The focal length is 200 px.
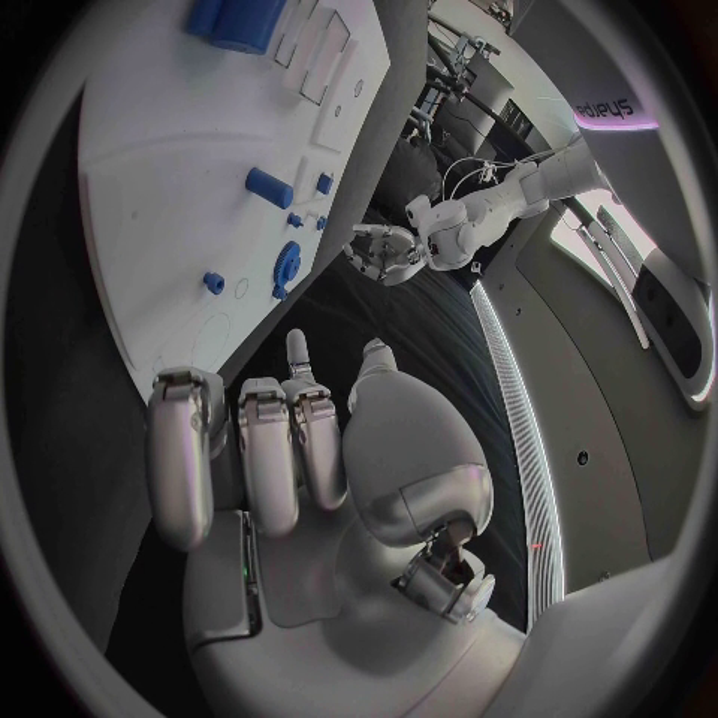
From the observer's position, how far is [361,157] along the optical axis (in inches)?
14.93

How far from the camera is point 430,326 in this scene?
58.55 inches

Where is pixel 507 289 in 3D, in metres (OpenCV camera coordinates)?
(1.766, -0.635, 1.856)

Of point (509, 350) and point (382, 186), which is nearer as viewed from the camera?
point (382, 186)

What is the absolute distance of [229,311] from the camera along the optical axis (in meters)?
0.204

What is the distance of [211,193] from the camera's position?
0.096 m

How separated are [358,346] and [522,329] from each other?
162.9 cm

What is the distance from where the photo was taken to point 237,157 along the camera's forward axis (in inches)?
3.88

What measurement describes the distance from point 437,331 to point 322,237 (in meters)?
1.287

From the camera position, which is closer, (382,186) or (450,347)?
(382,186)

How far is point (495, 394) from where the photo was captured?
4.719 feet

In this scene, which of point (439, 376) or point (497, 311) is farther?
point (497, 311)

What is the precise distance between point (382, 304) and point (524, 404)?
1277 millimetres

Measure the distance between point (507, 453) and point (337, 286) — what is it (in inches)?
58.87

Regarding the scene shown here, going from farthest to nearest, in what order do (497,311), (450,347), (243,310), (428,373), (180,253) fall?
(497,311) → (450,347) → (428,373) → (243,310) → (180,253)

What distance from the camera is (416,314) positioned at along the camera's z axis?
4.873 ft

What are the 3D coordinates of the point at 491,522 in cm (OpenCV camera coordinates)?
(72.3, 69.4, 77.4)

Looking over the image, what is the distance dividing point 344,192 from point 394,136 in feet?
1.125

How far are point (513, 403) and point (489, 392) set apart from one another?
0.228 meters

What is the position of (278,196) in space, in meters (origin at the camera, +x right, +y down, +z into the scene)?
(-0.056, -0.096, 0.125)

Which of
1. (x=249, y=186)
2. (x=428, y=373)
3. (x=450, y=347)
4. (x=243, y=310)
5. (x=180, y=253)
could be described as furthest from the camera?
(x=450, y=347)

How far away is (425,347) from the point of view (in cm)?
130.4

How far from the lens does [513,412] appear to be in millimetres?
1286
